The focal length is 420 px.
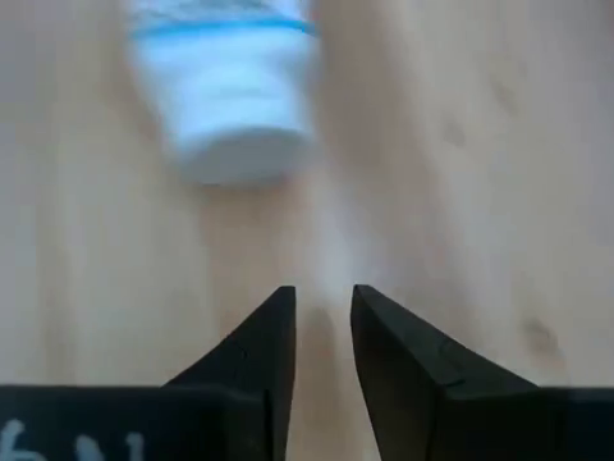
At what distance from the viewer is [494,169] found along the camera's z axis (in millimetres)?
155

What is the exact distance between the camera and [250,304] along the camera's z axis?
0.132 metres

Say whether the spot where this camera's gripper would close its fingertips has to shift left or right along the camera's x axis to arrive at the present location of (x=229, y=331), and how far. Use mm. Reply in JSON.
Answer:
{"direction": "left", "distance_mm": 29}

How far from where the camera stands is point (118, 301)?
126 mm

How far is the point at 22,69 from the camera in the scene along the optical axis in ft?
0.454

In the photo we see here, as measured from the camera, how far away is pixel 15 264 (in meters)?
0.124

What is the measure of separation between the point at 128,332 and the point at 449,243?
11.0 centimetres

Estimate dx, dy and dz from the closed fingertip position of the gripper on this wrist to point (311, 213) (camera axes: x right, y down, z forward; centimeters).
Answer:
(-0.3, -2.5, 3.2)

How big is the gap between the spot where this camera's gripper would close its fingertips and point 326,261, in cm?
3.0

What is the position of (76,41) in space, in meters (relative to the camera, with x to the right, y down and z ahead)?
(-0.083, -0.068, 0.144)

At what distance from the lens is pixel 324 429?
12.6 centimetres

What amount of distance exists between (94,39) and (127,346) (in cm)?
10.9

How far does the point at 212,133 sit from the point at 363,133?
64 millimetres

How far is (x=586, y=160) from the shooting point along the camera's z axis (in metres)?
0.161

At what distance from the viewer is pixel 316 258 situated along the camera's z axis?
138 millimetres

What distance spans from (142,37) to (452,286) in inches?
4.76

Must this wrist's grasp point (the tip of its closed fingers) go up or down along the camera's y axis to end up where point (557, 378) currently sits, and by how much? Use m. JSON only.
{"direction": "down", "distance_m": 0.030}

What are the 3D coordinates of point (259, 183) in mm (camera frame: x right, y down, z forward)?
(-16, -16, 139)

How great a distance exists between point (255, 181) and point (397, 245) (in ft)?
0.173

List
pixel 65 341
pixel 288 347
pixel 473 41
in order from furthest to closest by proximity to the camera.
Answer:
1. pixel 473 41
2. pixel 65 341
3. pixel 288 347

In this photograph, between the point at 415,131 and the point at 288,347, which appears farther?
the point at 415,131

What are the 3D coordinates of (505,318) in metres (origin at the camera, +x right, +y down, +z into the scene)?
(0.067, 0.030, 0.143)

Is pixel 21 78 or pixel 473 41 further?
pixel 473 41

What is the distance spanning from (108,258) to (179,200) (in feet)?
0.096

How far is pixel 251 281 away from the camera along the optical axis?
0.133 meters

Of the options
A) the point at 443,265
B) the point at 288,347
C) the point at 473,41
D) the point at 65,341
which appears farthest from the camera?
the point at 473,41

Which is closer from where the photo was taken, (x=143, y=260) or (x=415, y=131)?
(x=143, y=260)
